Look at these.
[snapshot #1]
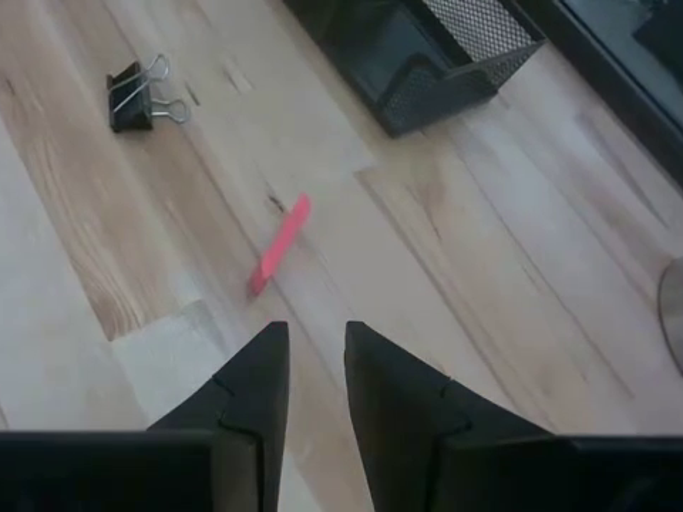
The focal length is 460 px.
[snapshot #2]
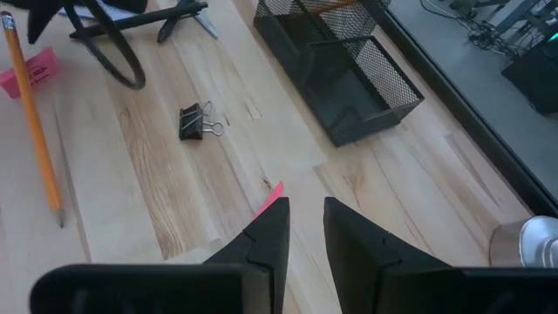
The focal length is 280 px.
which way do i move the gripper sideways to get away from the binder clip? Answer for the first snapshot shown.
right
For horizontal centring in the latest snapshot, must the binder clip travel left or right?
right
